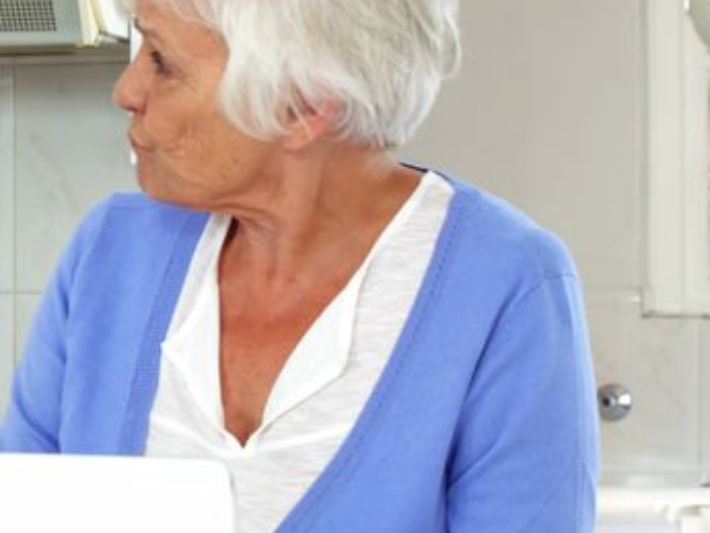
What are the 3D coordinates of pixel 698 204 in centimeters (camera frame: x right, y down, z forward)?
(78, -14, 523)

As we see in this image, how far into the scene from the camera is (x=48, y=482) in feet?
3.28

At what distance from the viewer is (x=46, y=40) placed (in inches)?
124

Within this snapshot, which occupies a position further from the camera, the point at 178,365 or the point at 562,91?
the point at 562,91

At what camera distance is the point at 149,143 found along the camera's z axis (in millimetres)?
1589

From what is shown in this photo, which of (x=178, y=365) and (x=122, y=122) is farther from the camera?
(x=122, y=122)

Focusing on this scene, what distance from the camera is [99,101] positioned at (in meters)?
3.46

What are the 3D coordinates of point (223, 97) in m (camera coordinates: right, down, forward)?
(-0.09, -0.12, 1.55)

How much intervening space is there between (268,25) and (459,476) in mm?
332

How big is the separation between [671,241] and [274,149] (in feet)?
12.2

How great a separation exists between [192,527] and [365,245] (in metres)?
0.63

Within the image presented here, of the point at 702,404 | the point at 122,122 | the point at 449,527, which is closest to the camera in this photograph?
the point at 449,527

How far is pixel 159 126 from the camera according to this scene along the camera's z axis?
1.58 meters

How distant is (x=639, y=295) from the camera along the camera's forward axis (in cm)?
514

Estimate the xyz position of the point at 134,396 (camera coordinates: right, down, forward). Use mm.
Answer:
(-157, 93, 1585)

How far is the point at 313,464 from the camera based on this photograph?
1.52 m

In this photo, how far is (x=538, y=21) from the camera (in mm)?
5241

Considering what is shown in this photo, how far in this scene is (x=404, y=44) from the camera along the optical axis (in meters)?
1.56

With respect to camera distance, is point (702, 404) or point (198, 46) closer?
point (198, 46)

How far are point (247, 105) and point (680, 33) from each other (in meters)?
3.82

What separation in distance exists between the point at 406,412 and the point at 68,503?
501 mm

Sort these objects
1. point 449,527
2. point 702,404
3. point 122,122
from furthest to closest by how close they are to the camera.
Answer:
point 702,404
point 122,122
point 449,527

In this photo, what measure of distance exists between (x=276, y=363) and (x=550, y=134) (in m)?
3.71
